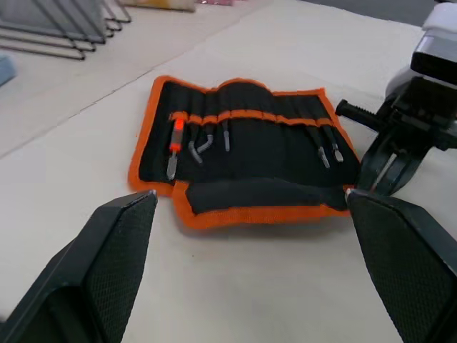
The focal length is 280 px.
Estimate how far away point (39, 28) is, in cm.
37.6
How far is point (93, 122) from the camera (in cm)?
26.2
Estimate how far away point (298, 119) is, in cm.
27.9
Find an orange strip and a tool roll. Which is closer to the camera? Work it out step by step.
Orange strip: at (265, 214), depth: about 18.1 cm
Tool roll: at (253, 153), depth: about 23.6 cm
Depths: 18.1 < 23.6
Answer: orange strip
